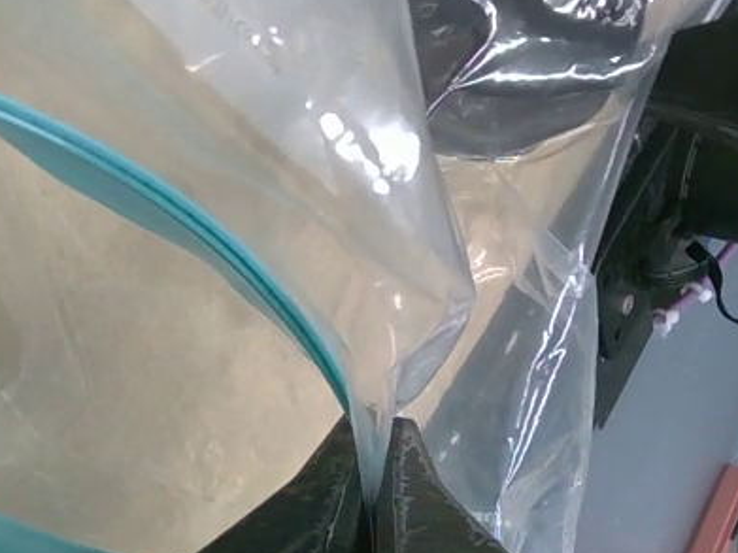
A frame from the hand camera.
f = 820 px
For pixel (138, 367) versus pixel (336, 178), closer to the camera is pixel (138, 367).
For pixel (12, 470) versus pixel (308, 301), closer to the camera is pixel (12, 470).
For pixel (355, 206) versus pixel (642, 457), closer to the camera is pixel (355, 206).
Judging by eye, pixel (563, 257) is 31.4 centimeters from the camera.
